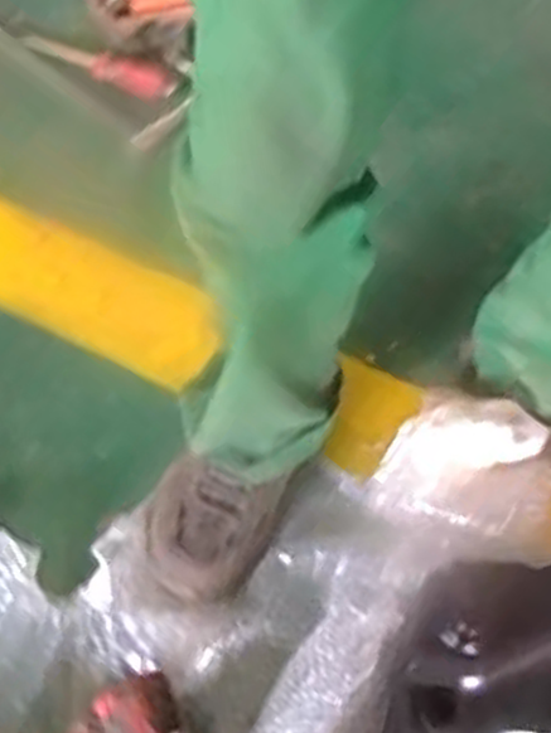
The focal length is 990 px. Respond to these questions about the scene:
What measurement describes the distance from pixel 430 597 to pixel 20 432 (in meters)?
0.434

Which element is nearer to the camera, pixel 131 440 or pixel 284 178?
pixel 284 178

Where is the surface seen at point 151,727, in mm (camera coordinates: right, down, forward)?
(-96, 280, 779)

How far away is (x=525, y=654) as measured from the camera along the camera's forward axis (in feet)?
2.613

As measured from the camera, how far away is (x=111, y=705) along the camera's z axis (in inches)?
31.40

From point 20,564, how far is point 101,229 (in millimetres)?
375

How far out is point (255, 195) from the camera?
545mm

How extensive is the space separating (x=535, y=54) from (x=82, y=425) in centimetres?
69.5

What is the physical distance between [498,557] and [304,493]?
0.187 m

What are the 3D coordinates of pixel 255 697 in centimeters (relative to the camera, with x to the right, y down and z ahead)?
(-1.7, 27.5, 83.3)

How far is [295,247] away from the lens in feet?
1.973

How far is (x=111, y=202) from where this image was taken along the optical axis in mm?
1083

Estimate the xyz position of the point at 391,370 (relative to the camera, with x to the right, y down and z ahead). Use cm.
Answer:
(11.9, 0.4, 101.1)

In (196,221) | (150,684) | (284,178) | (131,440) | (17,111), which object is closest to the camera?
(284,178)

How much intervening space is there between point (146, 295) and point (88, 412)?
0.137 m

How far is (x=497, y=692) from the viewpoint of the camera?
786 millimetres

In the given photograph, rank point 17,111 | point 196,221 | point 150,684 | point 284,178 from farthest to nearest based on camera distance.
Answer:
point 17,111, point 150,684, point 196,221, point 284,178

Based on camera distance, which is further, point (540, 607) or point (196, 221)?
point (540, 607)

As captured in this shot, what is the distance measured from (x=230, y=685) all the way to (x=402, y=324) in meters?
0.396

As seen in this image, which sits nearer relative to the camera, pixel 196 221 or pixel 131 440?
pixel 196 221

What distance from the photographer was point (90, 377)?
3.322 feet

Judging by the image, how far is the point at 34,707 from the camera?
2.797 ft

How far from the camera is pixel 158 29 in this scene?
1.175m
